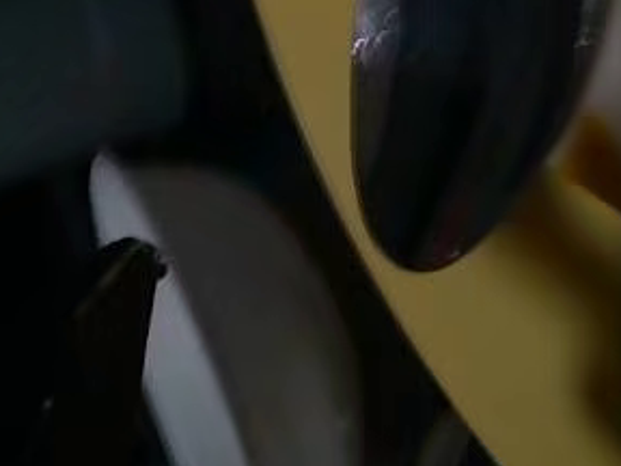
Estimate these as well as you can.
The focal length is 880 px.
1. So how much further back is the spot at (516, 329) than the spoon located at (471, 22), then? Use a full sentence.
Along the optical axis, the spot at (516, 329) is offset behind the spoon located at (471, 22) by 32 millimeters.
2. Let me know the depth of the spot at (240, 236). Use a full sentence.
From the lens, the spot at (240, 236) is about 265 millimeters away.
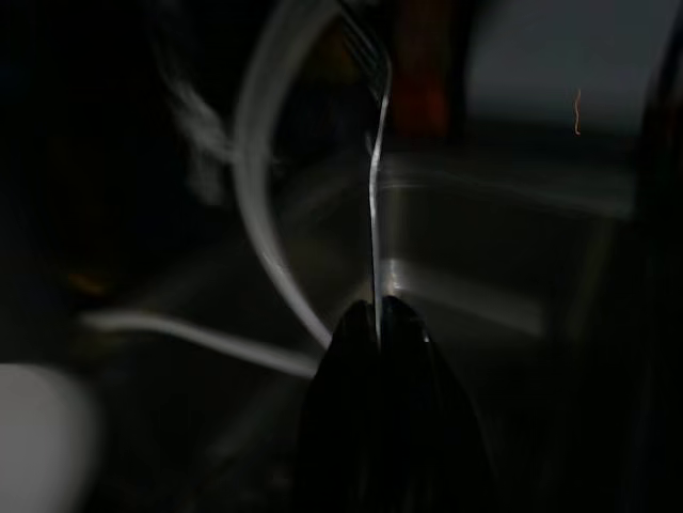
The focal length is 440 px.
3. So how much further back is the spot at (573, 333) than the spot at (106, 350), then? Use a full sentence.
Along the optical axis, the spot at (573, 333) is offset behind the spot at (106, 350) by 125 millimeters.
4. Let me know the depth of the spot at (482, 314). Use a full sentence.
From the lens, the spot at (482, 314) is about 570 millimeters away.
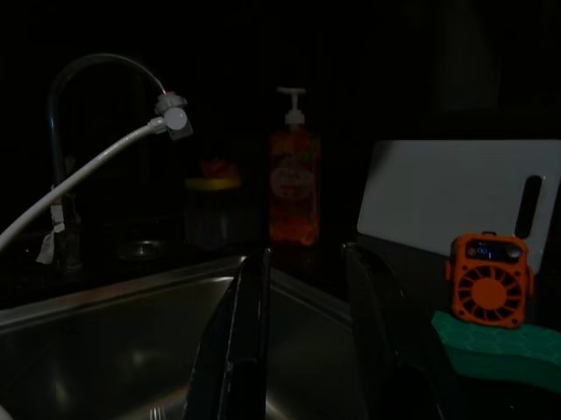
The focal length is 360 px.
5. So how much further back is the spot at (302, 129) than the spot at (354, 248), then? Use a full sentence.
Along the optical axis, the spot at (302, 129) is offset behind the spot at (354, 248) by 526 millimeters.
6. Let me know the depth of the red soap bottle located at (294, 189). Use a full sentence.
From the lens, the red soap bottle located at (294, 189) is about 627 millimeters away.
